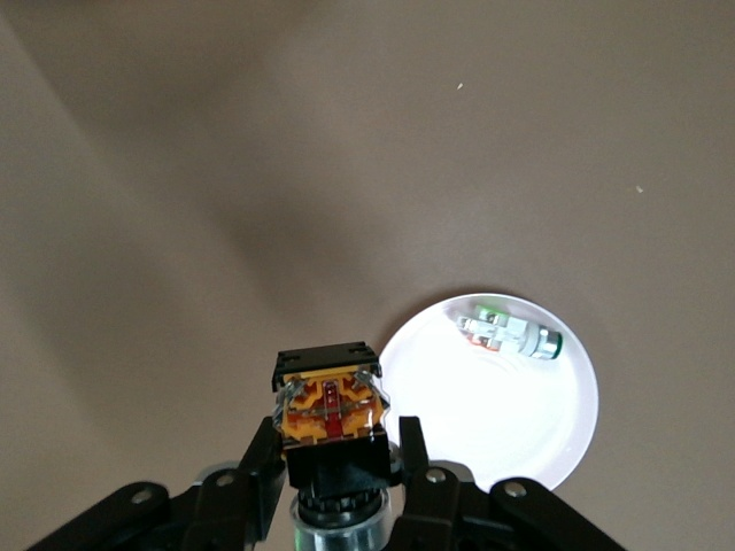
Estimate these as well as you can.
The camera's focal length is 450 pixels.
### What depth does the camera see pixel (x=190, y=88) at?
Approx. 14.3 in.

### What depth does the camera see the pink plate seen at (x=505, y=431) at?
Approx. 14.6 in.

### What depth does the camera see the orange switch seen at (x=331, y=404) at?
Approx. 5.0 in.

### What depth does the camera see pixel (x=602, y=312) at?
Approx. 14.4 in.

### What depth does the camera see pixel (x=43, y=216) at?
Approx. 14.9 in.

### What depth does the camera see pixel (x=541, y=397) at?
Approx. 14.5 in.

